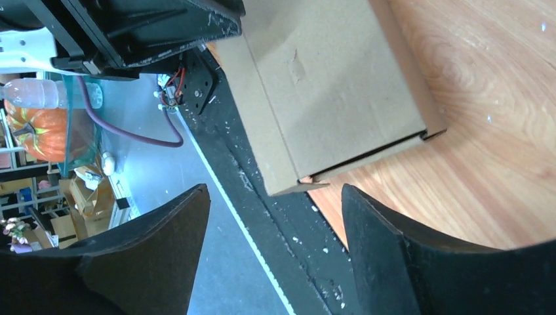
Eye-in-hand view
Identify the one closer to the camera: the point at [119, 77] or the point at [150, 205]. point at [119, 77]
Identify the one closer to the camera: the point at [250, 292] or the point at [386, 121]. point at [386, 121]
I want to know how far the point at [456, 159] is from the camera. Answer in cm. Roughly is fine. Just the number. 19
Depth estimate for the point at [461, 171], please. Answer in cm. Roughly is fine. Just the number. 19
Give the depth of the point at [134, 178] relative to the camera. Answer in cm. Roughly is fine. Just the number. 66
